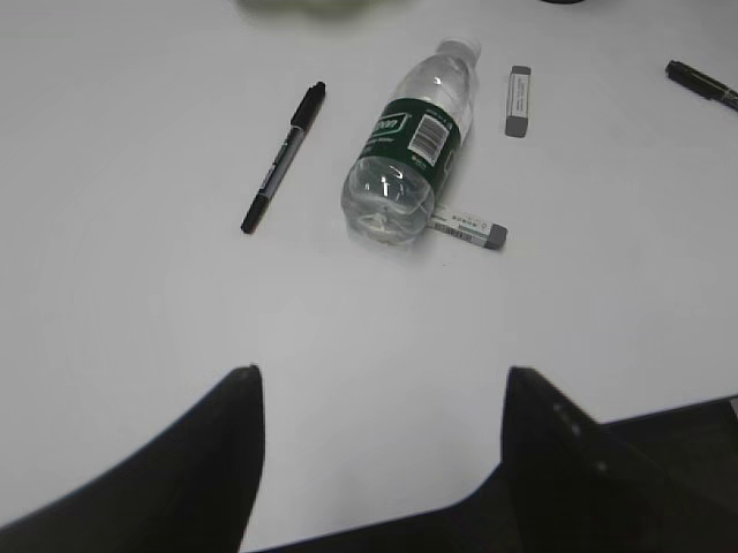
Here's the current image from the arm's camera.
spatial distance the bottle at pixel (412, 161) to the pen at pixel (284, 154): 10.7 cm
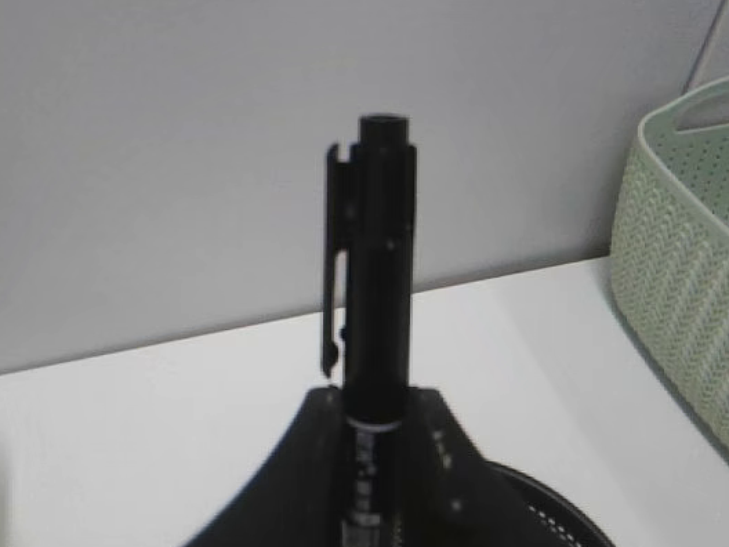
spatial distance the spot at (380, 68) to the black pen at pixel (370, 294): 17.5 cm
